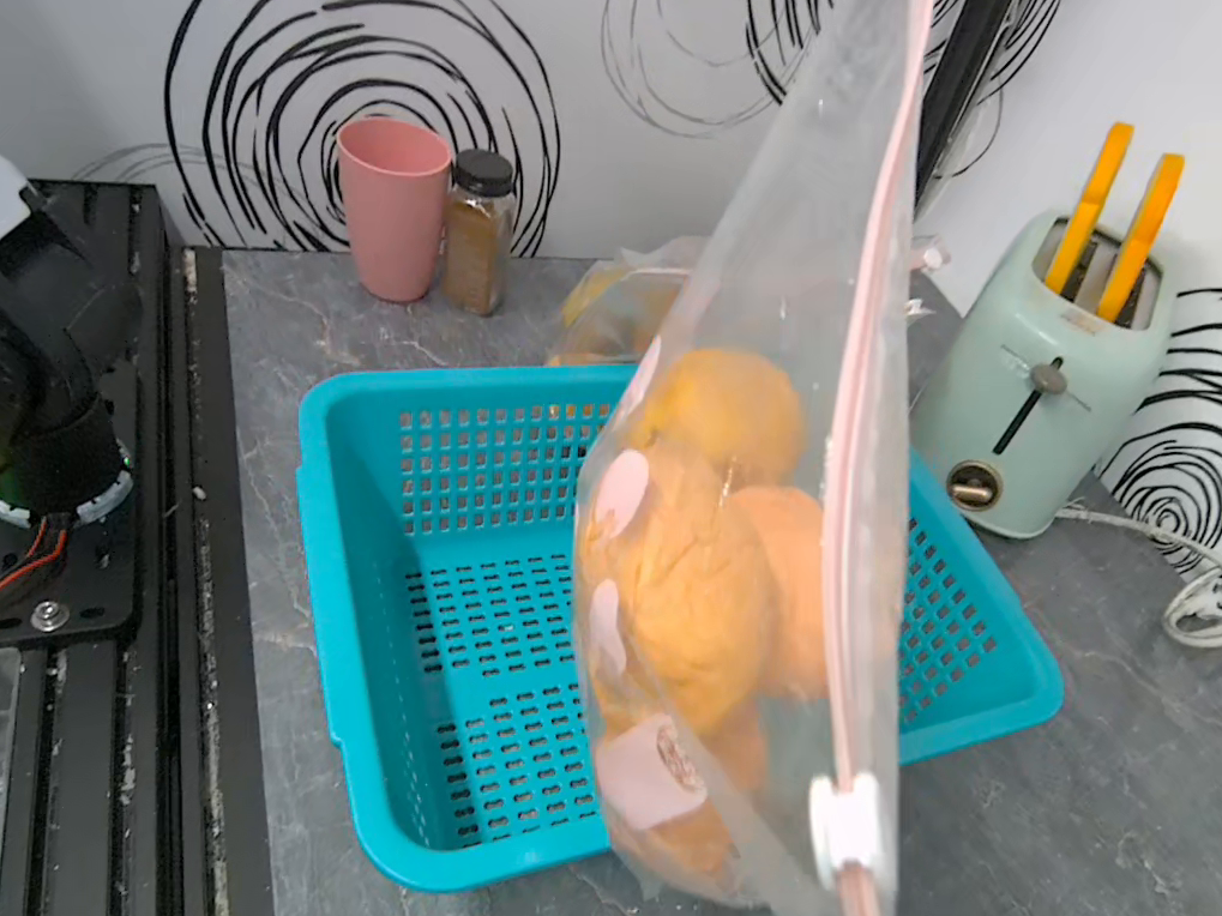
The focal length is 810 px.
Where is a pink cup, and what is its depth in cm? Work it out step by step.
Location: (391, 157)
Opposite edges: (343, 203), (443, 217)
Size in pixels = sqrt((443 - 343)^2 + (217 - 203)^2) = 101 px
Real size ≈ 7.0 cm
Distance = focal length * real size / size in pixels = 810 * 7.0 / 101 = 56.1 cm
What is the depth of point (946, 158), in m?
0.87
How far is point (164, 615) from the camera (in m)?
0.44
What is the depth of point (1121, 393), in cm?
53.4
